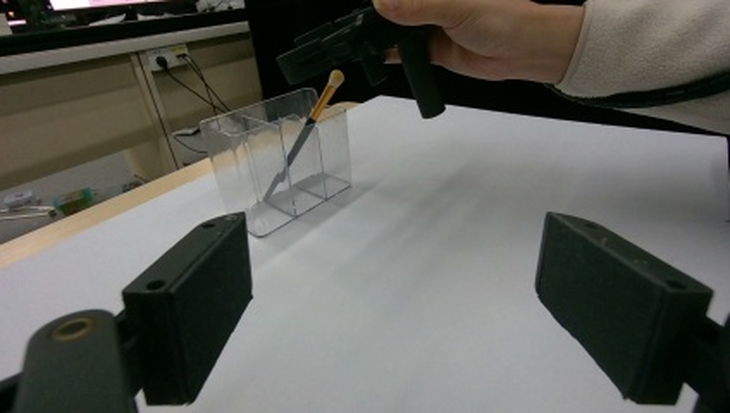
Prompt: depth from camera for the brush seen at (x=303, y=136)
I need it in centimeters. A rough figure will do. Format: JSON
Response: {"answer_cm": 34}

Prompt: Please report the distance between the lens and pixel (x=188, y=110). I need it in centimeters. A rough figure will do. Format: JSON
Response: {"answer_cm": 163}

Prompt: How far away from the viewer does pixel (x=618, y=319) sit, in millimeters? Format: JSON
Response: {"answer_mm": 74}

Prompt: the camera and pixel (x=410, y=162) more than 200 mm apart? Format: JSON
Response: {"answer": true}

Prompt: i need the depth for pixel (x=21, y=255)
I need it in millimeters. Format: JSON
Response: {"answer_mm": 384}

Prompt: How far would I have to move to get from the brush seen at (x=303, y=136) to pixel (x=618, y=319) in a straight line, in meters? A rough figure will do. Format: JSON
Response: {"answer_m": 0.30}

